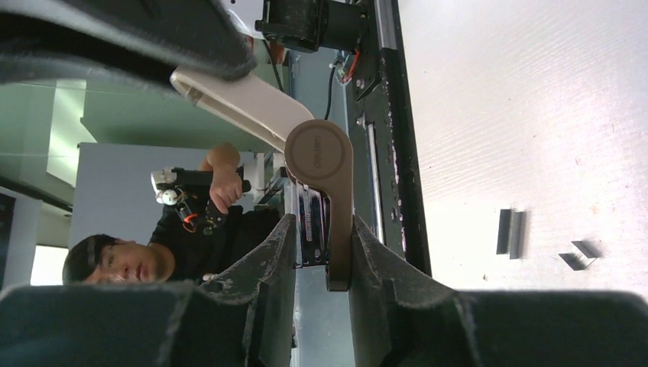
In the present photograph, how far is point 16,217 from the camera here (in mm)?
2975

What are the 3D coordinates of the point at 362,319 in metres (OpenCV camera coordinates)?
(0.010, 0.037, 0.089)

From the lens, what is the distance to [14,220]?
2965 millimetres

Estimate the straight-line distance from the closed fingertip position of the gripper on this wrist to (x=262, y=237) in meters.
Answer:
1.040

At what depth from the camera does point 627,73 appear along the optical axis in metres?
0.180

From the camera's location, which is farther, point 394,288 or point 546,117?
point 546,117

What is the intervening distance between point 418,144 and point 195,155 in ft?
6.105

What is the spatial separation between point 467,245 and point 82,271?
1081 mm

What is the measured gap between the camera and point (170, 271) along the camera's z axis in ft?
3.455

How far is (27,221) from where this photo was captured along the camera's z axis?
2997 mm

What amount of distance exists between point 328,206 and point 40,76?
5.56 inches

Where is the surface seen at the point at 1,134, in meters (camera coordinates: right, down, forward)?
(-2.116, -0.318, 2.122)

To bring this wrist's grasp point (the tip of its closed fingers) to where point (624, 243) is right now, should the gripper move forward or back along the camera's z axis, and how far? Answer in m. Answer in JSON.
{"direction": "forward", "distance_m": 0.030}

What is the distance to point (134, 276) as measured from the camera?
39.67 inches

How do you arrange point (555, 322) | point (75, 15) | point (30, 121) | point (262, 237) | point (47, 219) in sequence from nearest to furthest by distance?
point (555, 322) → point (75, 15) → point (262, 237) → point (30, 121) → point (47, 219)

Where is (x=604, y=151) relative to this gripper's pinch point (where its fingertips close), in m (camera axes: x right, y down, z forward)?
(0.164, -0.036, 0.040)

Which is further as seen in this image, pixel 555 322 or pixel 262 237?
pixel 262 237

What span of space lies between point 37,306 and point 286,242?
0.258ft

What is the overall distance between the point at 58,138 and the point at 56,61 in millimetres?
2625

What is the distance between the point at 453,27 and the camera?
310 mm

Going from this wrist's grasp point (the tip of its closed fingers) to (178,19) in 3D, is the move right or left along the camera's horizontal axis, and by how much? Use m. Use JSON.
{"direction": "left", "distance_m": 0.052}

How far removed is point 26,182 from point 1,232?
69.0 centimetres

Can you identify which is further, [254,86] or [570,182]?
[570,182]

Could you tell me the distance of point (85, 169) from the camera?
1796 mm

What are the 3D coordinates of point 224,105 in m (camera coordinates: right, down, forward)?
(-0.041, -0.031, 0.129)

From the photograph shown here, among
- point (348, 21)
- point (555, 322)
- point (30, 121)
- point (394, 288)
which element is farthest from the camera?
point (30, 121)

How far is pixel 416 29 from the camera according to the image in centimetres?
36.6
